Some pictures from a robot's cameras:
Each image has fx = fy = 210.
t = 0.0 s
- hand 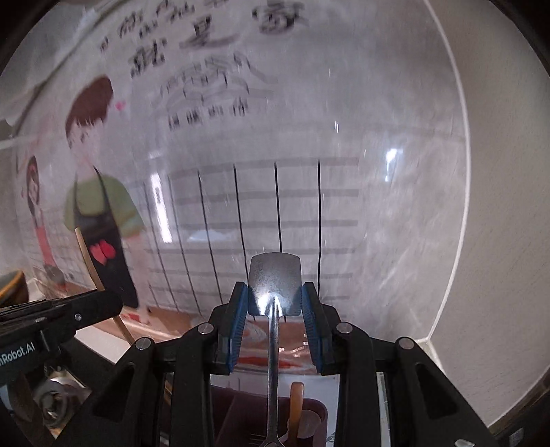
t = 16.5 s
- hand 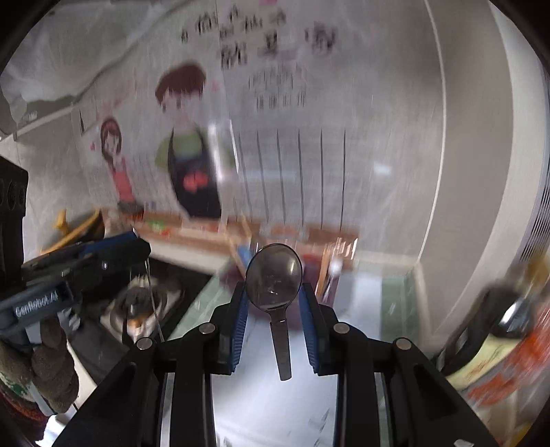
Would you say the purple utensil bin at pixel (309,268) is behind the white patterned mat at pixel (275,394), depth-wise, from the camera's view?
yes
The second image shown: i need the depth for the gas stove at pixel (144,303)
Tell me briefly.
Around 397 mm.
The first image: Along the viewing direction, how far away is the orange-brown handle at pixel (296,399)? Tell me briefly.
Depth: 153 mm.
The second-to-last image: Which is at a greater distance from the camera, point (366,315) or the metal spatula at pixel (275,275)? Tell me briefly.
Looks like point (366,315).
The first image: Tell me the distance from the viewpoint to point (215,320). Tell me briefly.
Looks like 89 mm.
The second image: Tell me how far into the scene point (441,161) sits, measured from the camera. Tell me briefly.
265 mm from the camera.
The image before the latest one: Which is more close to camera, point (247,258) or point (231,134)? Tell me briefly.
The closer one is point (231,134).
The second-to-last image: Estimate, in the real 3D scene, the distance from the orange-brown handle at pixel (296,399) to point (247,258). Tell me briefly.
Best guess: 158 mm.
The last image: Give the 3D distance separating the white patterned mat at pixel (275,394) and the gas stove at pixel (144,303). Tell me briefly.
approx 339 mm
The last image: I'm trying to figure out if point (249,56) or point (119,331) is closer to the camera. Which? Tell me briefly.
It's point (249,56).
